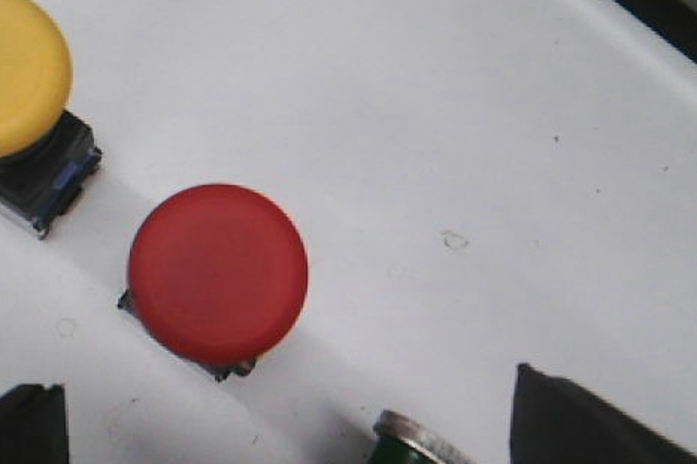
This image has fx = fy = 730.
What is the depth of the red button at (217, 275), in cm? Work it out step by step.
Actual size ≈ 3.8 cm
Opposite edges: (217, 185), (217, 364)
Size in pixels = 364 - 185 = 179 px
Depth = focal length × actual size / size in pixels = 730 × 3.8 / 179 = 15.5 cm
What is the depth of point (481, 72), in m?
0.263
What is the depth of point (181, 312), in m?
0.150
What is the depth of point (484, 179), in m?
0.255
